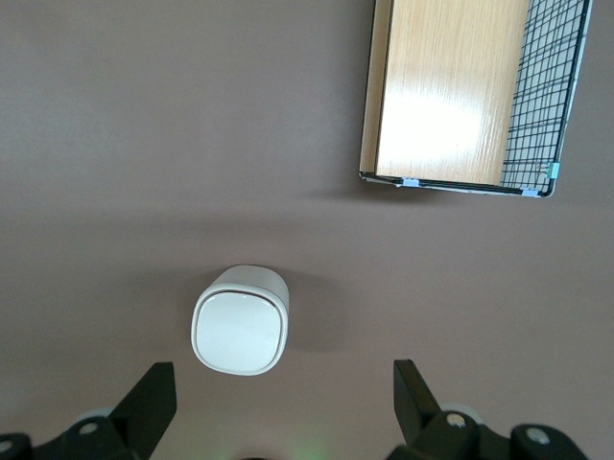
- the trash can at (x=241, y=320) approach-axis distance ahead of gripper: 34 cm
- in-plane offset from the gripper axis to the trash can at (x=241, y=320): left: 9 cm; down: 12 cm
